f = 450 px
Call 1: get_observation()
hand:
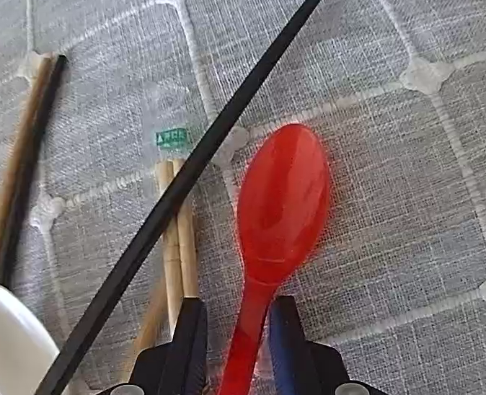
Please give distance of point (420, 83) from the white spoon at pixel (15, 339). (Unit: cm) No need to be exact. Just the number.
16
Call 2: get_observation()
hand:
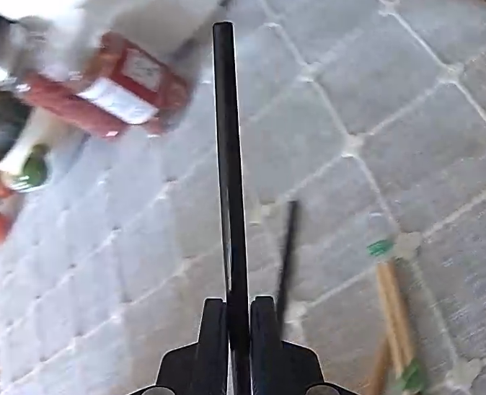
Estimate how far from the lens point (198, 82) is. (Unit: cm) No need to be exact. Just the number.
36
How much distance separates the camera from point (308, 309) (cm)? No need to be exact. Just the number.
23
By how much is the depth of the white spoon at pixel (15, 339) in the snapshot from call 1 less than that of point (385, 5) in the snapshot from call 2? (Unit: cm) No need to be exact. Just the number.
13
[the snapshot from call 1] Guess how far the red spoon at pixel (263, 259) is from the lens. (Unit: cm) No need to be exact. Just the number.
13
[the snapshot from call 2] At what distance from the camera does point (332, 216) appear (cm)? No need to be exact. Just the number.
24
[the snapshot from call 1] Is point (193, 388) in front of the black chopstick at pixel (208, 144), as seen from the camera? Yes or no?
Yes
